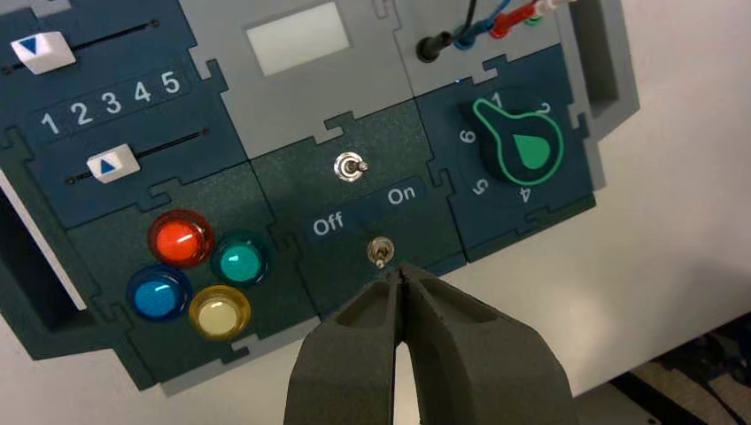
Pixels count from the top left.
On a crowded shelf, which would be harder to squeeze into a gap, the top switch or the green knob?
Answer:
the green knob
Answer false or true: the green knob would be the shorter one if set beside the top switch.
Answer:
false
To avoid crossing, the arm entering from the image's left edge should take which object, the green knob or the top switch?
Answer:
the top switch
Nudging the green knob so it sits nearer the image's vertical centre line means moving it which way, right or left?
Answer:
left
